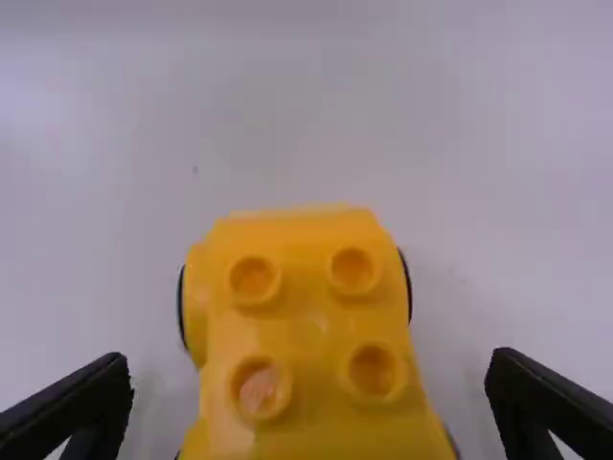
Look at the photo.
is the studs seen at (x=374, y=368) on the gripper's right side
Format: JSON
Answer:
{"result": true}
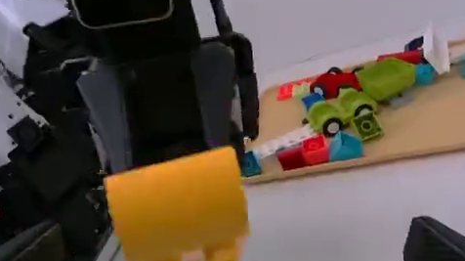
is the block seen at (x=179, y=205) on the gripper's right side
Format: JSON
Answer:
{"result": false}
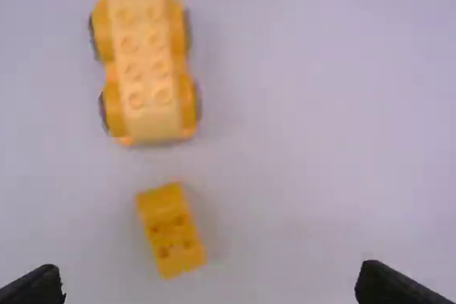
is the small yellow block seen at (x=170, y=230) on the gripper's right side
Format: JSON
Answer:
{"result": false}
